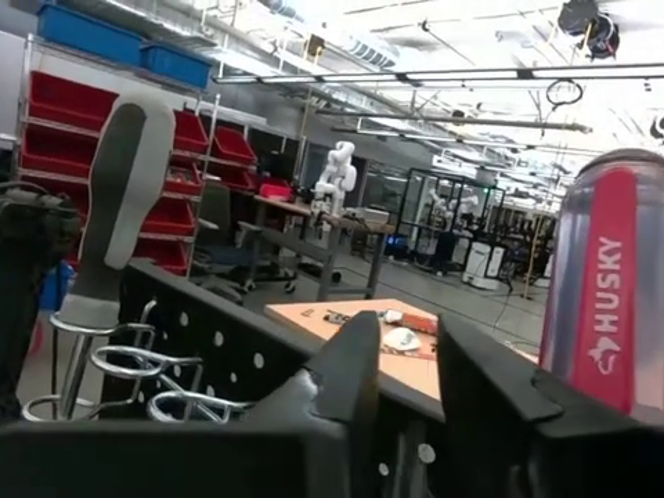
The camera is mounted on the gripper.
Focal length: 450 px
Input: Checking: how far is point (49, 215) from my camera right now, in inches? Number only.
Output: 19.8
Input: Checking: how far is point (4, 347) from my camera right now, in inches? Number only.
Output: 19.8
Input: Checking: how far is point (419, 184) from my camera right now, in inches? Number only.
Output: 219.3
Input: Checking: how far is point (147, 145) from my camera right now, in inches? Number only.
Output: 7.6
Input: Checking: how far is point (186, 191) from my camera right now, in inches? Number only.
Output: 140.2
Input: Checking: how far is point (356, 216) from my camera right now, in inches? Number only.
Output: 138.9
